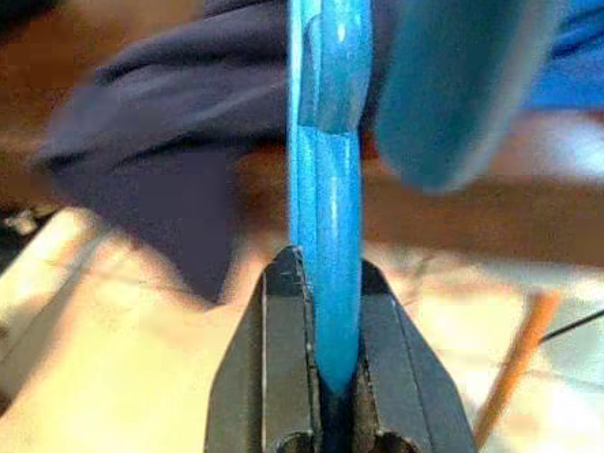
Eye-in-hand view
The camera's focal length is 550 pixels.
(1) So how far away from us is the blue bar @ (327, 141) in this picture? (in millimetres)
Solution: Looks like 77 mm.
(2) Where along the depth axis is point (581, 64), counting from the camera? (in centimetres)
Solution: 22.7 cm.
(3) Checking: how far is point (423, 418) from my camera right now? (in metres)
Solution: 0.070 m.
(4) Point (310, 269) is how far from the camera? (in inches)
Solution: Around 3.6 in.
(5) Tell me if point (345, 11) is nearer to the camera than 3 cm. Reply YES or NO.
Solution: NO.
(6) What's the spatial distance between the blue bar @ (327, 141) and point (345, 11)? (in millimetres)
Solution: Just about 17 mm.
